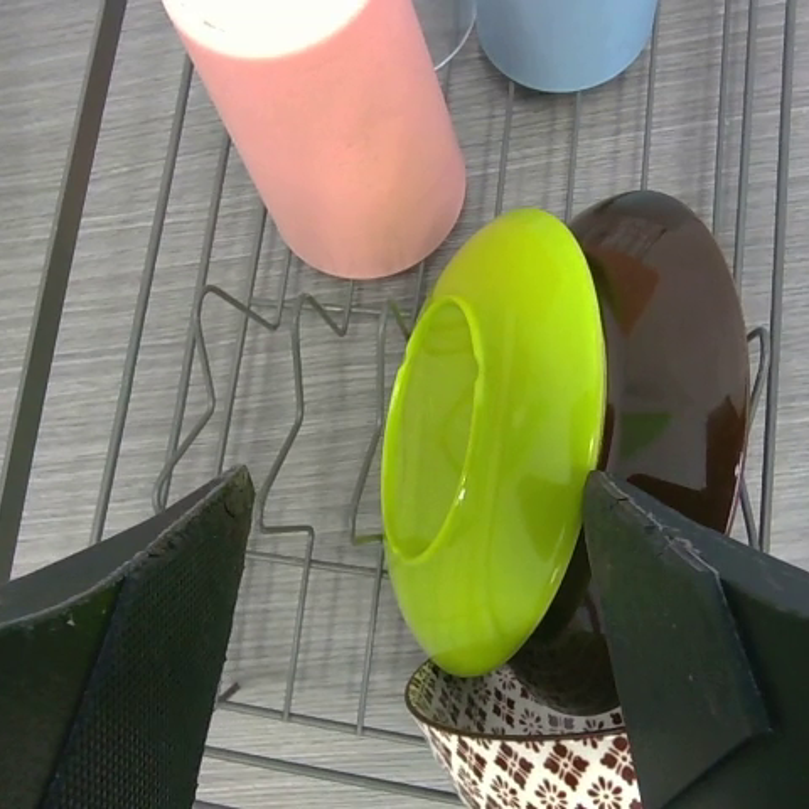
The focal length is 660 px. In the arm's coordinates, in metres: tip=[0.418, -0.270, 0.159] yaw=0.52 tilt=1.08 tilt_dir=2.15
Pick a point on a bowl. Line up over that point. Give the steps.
Bowl: at (511, 754)
Where the gripper would land: (442, 500)
Offset right in the image: about 0.017 m
Offset up in the image: about -0.061 m
Image right, in the arm's axes = (cos(yaw), sin(yaw)) = (cos(0.52), sin(0.52)) = (0.868, 0.497)
Image up, in the arm's axes = (-sin(yaw), cos(yaw)) = (-0.497, 0.868)
Move = offset right * image right + offset up * image up = 0.017 * (0.868, 0.497) + (-0.061) * (-0.497, 0.868) = (0.045, -0.044) m
New position = tip + move = (0.418, -0.270) + (0.045, -0.044) = (0.463, -0.314) m
Length of the move = sqrt(0.045^2 + (-0.044)^2) = 0.063 m
Lined up before the move (within 0.02 m)? 0.063 >= 0.02, so no
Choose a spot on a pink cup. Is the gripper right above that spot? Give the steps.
Pink cup: at (324, 88)
Where the gripper would land: (442, 500)
Offset right in the image: about -0.028 m
Offset up in the image: about 0.107 m
Image right, in the arm's axes = (cos(yaw), sin(yaw)) = (cos(0.52), sin(0.52)) = (0.868, 0.497)
Image up, in the arm's axes = (-sin(yaw), cos(yaw)) = (-0.497, 0.868)
Move = offset right * image right + offset up * image up = -0.028 * (0.868, 0.497) + 0.107 * (-0.497, 0.868) = (-0.077, 0.079) m
New position = tip + move = (0.418, -0.270) + (-0.077, 0.079) = (0.341, -0.191) m
Length of the move = sqrt((-0.077)^2 + 0.079^2) = 0.110 m
Lined up (within 0.02 m)? 0.110 >= 0.02, so no
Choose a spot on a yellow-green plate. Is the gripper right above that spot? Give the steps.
Yellow-green plate: at (499, 388)
Where the gripper would land: (442, 500)
Offset right in the image: about 0.017 m
Offset up in the image: about 0.027 m
Image right, in the arm's axes = (cos(yaw), sin(yaw)) = (cos(0.52), sin(0.52)) = (0.868, 0.497)
Image up, in the arm's axes = (-sin(yaw), cos(yaw)) = (-0.497, 0.868)
Move = offset right * image right + offset up * image up = 0.017 * (0.868, 0.497) + 0.027 * (-0.497, 0.868) = (0.001, 0.032) m
New position = tip + move = (0.418, -0.270) + (0.001, 0.032) = (0.419, -0.238) m
Length of the move = sqrt(0.001^2 + 0.032^2) = 0.032 m
Lined up (within 0.02 m)? 0.032 >= 0.02, so no
